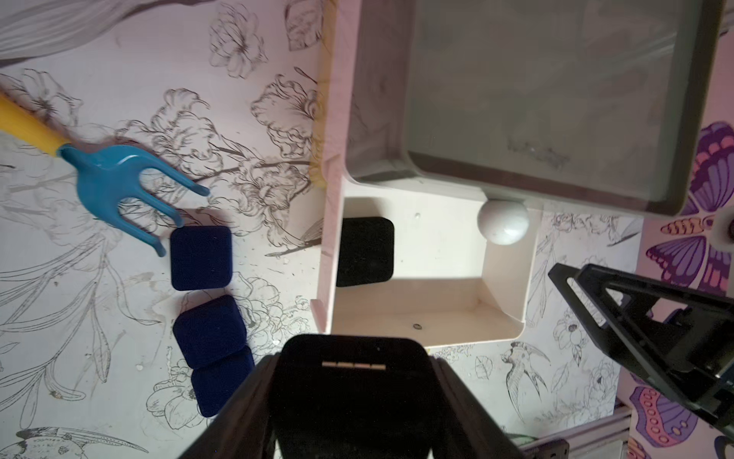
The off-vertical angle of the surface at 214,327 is 82°.
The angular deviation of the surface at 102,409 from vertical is 90°.
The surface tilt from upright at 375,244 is 85°.
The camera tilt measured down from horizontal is 68°.
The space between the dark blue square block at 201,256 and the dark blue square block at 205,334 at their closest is 0.017m.
